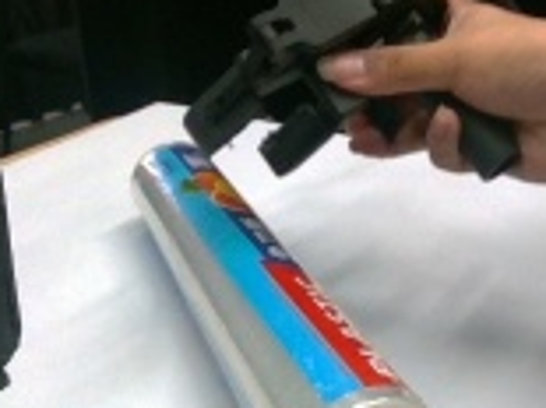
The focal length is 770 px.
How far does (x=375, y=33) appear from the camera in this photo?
13.54 inches

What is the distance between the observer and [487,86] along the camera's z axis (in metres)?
0.32

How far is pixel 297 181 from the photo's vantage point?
0.60m

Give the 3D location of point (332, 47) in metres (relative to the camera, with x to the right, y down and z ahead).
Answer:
(0.027, -0.070, 0.341)

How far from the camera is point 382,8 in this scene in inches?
13.09

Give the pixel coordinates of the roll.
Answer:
[294, 321]

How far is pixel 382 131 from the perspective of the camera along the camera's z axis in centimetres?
38.5

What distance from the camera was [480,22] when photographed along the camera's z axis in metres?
0.33

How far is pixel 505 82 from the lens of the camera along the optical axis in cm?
31.2

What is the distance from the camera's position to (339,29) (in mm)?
334

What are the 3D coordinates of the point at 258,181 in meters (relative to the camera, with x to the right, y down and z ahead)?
(-0.011, -0.018, 0.610)
